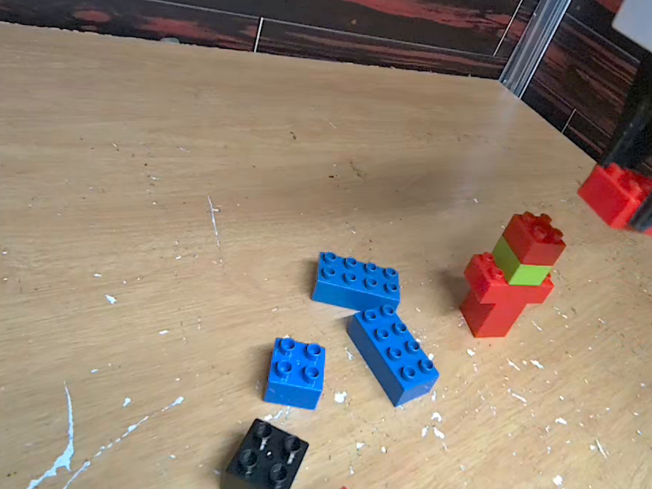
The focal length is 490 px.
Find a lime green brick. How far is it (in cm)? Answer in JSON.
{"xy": [522, 276], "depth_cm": 35.8}
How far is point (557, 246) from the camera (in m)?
0.349
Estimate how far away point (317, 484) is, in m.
0.266
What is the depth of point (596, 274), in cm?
54.4
